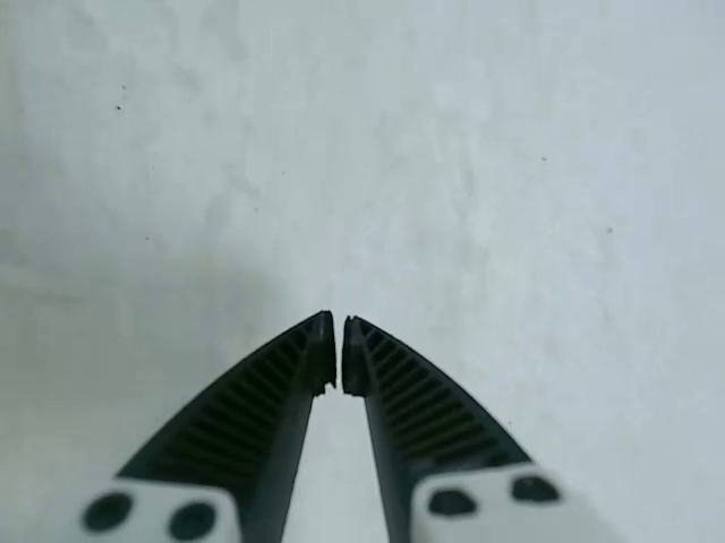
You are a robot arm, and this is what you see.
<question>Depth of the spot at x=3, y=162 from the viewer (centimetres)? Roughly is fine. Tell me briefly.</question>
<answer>Roughly 15 centimeters from the viewpoint.</answer>
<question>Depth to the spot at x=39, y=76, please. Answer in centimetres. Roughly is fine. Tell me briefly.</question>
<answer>Looks like 15 centimeters.</answer>
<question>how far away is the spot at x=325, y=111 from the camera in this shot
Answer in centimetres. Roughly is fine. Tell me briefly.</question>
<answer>That's 16 centimeters.</answer>
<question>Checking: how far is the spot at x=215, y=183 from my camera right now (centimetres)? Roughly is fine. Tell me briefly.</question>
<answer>The spot at x=215, y=183 sits about 15 centimeters away.</answer>
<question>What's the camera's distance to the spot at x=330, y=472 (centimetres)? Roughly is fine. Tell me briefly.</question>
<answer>It's about 15 centimeters away.</answer>
